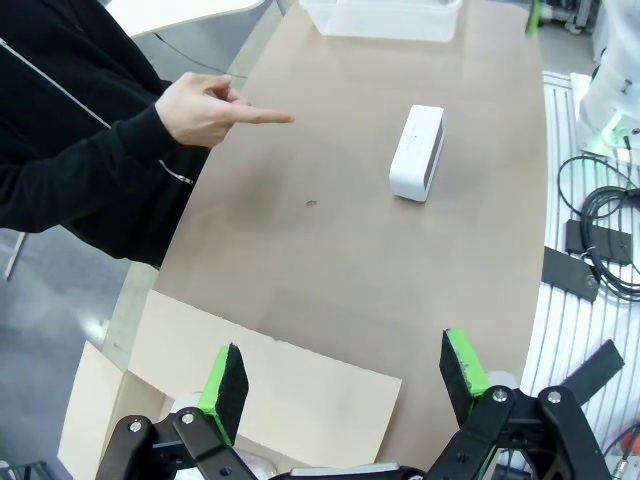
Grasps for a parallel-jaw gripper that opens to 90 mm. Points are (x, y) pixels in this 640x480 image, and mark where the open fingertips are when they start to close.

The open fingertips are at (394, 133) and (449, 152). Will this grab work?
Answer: Yes

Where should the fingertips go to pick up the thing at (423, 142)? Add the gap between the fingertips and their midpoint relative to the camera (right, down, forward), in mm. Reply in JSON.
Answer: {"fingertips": [[395, 145], [443, 158]], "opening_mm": 73, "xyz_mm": [144, -133, 497]}

